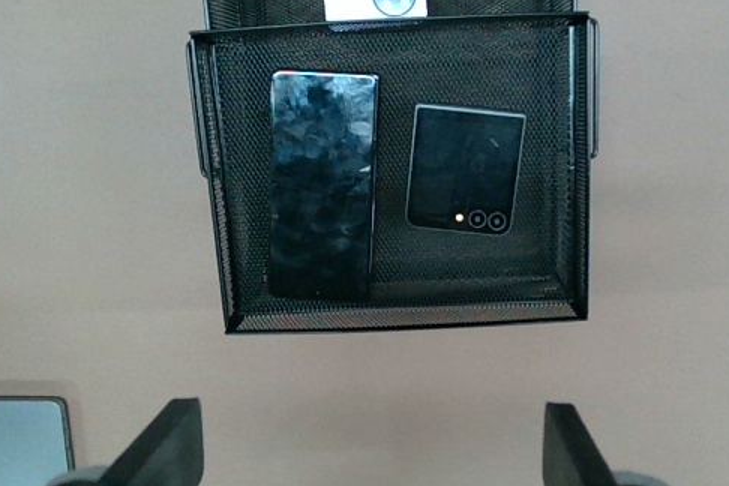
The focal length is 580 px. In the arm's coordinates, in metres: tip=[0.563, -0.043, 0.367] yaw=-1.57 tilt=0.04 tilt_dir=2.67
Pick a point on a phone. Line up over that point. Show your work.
Phone: pixel (324, 111)
Spot straight below the gripper: (407, 208)
Offset right in the picture ~ -0.050 m
Offset up in the picture ~ 0.086 m
Picture right, in the arm's axes = (cos(yaw), sin(yaw)) = (cos(-1.57), sin(-1.57)) = (0.001, -1.000)
Picture up, in the arm's axes = (-sin(yaw), cos(yaw)) = (1.000, 0.001)
Move = offset right * picture right + offset up * picture up = -0.050 * (0.001, -1.000) + 0.086 * (1.000, 0.001) = (0.086, 0.050) m
New position = tip + move = (0.563, -0.043) + (0.086, 0.050) = (0.649, 0.007) m
Distance to move = sqrt(0.086**2 + 0.050**2) = 0.099 m
Already lined up (within 0.02 m)? 0.099 >= 0.02, so no
